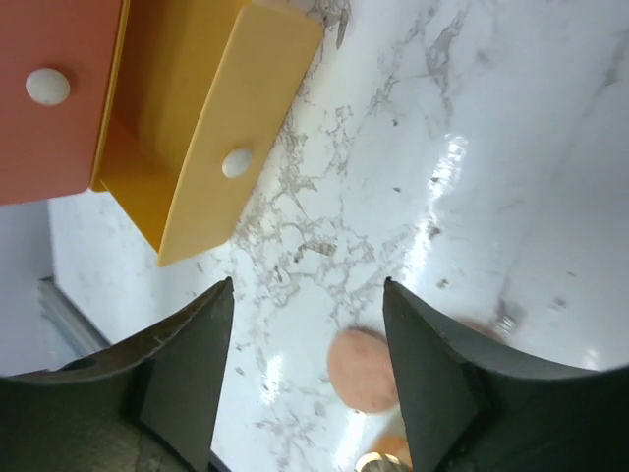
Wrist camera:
How far away from the fingertips is the white knob near (46,84) (mm)?
Answer:
192
Euclidean distance, fingertips → the yellow drawer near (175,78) (mm)?
Answer:
245
